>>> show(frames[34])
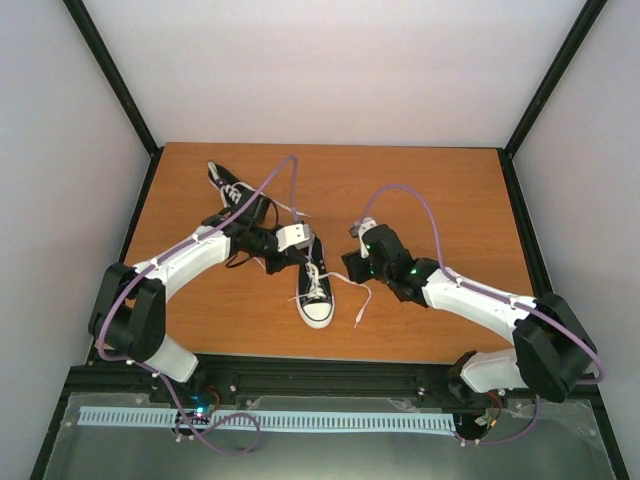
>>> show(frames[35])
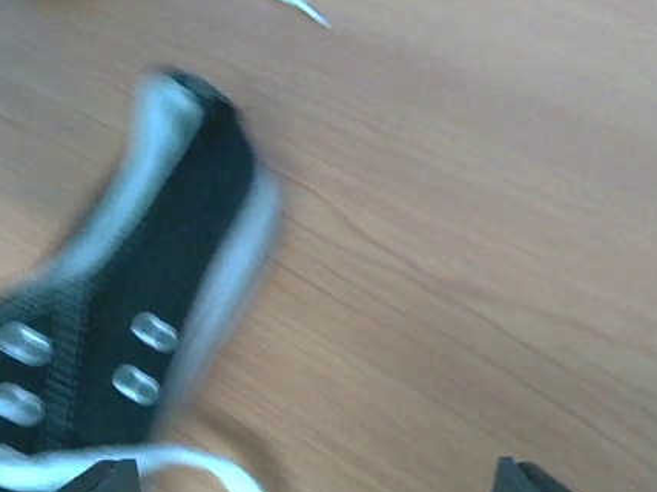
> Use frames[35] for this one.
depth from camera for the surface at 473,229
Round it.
24 centimetres
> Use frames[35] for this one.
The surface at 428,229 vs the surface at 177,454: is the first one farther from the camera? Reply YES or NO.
YES
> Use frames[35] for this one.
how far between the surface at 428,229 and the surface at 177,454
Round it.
13 centimetres
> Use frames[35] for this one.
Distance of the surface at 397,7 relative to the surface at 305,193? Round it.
11 centimetres
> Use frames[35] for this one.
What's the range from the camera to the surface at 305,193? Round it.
25 centimetres
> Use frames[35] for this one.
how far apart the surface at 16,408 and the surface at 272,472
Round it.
9 centimetres
